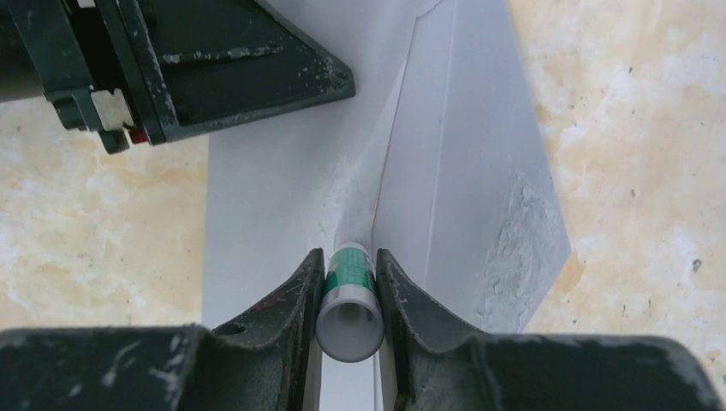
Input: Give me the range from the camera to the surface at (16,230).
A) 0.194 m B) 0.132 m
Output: A) 0.194 m
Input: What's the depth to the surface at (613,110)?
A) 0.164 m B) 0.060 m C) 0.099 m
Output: A) 0.164 m
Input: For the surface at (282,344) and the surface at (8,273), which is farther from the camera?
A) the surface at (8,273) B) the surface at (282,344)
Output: A) the surface at (8,273)
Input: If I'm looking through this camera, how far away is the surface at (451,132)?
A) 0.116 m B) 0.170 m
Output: B) 0.170 m
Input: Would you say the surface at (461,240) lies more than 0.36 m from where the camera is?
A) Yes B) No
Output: B) No
